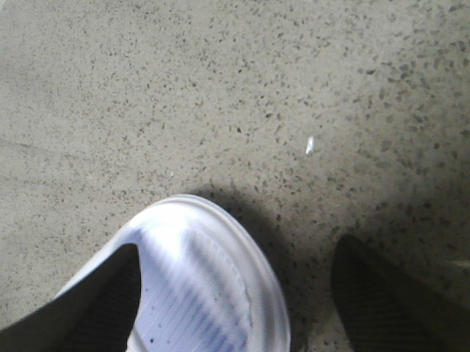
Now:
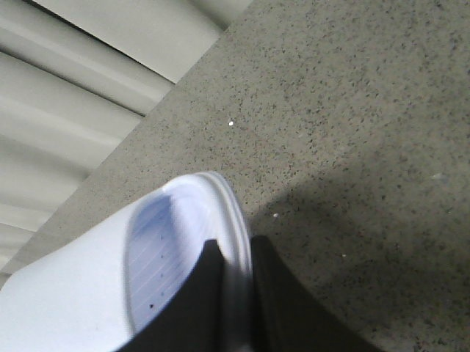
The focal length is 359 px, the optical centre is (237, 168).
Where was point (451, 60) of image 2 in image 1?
[90, 79]
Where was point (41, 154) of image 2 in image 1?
out of view
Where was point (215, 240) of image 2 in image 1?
moved
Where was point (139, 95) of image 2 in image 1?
out of view
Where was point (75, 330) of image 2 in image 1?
out of view
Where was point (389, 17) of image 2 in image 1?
[61, 46]
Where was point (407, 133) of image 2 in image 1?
[73, 144]
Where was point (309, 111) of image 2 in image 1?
[23, 136]
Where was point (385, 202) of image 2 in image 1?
[64, 204]
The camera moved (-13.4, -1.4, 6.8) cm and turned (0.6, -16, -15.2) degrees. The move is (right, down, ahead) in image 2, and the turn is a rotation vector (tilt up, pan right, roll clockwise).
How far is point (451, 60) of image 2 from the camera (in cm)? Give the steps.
In image 1: (90, 79)
Lens distortion: small
Without the rotation = (90, 79) rotated by (-0.6, 16, 15.2) degrees = (222, 68)
Disparity in x = 222 - 451 = -229 px
Pixels from centre = 222 - 237 = -15 px
Depth = (focal length · move right - pixels from centre · move ahead) / disparity = (359 · (-13.4) - (-15) · 6.8) / (-229) = (-4810.6 - (-102)) / (-229) = -4708.6 / (-229) = 20.6 cm
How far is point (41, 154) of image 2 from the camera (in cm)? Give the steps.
In image 1: out of view, so can't triangulate
Depth ≈ 58.1 cm
